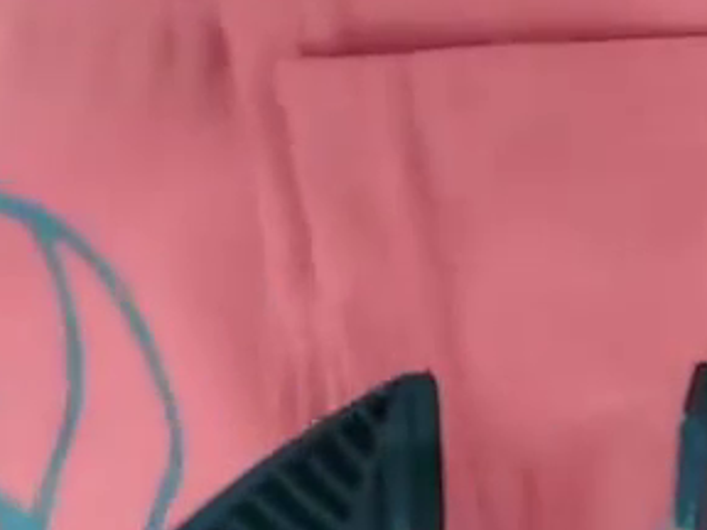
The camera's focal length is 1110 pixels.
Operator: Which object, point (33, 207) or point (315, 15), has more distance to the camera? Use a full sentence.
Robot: Of point (33, 207) and point (315, 15), the more remote from the camera is point (33, 207).
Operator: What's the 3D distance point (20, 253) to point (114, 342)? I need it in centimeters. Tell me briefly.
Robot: Point (20, 253) and point (114, 342) sit about 2 cm from each other.
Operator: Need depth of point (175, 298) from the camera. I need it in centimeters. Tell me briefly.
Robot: The range from the camera to point (175, 298) is 19 cm.
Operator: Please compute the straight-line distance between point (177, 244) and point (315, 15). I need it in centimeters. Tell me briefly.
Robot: Going straight from point (177, 244) to point (315, 15) covers 5 cm.
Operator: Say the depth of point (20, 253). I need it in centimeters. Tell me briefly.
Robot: From the lens, point (20, 253) is about 19 cm away.
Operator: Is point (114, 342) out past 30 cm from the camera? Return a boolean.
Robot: False
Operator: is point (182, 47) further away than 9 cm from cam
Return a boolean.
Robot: True
